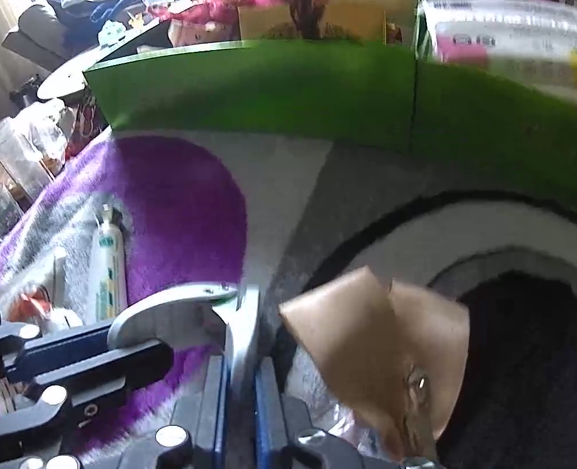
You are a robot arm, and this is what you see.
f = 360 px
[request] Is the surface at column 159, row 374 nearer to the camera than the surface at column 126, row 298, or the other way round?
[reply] the surface at column 159, row 374
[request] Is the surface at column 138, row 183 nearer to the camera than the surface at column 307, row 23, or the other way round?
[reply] the surface at column 307, row 23
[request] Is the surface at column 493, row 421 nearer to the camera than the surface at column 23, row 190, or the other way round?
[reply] the surface at column 493, row 421
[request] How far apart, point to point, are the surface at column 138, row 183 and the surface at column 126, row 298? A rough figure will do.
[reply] ~100 millimeters
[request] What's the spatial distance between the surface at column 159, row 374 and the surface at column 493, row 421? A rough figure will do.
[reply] ~134 millimeters
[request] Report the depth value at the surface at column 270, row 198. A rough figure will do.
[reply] ~205 millimeters
